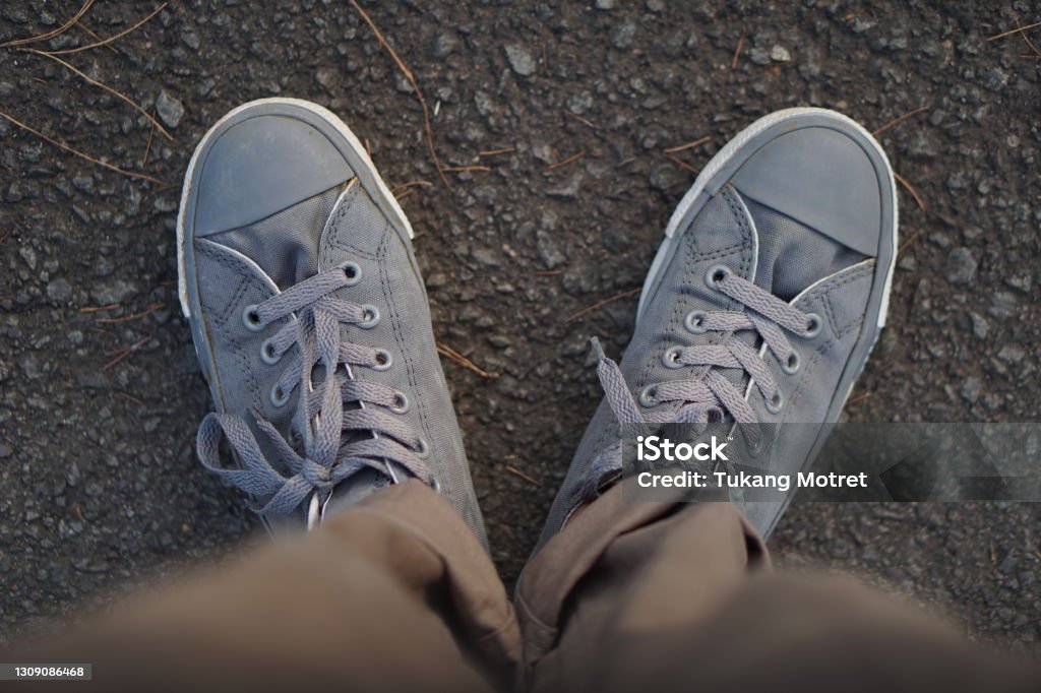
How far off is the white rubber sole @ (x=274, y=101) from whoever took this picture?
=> 430 mm.
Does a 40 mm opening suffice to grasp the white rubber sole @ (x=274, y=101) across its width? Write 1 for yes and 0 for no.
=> 0
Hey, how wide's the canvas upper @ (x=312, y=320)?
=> 100 mm.
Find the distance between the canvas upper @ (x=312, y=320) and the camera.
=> 434 mm.
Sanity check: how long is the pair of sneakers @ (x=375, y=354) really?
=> 299 mm.
